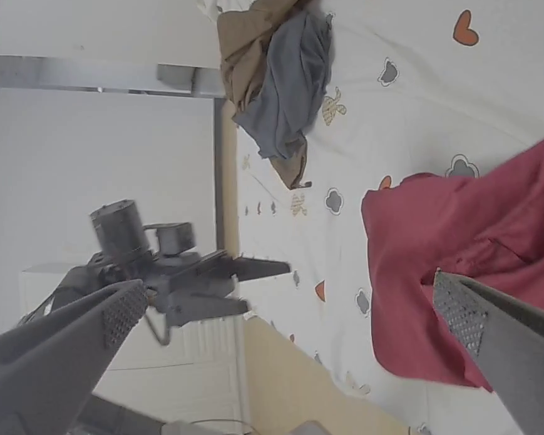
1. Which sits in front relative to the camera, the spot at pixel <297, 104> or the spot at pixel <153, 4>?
the spot at pixel <297, 104>
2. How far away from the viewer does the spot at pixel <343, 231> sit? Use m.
approximately 0.59 meters
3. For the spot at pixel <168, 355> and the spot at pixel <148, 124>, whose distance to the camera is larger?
the spot at pixel <148, 124>
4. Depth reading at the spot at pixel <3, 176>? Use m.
approximately 2.72 meters
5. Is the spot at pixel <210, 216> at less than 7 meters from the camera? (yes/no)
yes
